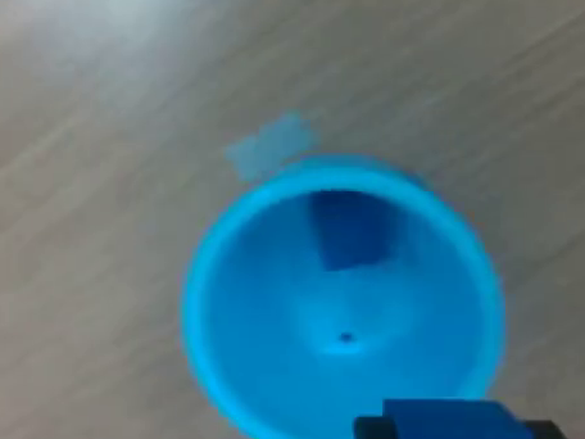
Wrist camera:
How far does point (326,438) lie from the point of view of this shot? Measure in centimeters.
27 centimeters.
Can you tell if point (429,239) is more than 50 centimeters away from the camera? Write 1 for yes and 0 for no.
0
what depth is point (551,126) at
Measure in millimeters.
Depth: 300 millimeters.
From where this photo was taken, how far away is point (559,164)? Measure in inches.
12 inches.
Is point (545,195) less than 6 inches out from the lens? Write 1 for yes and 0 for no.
0
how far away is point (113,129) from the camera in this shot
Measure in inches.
About 12 inches.
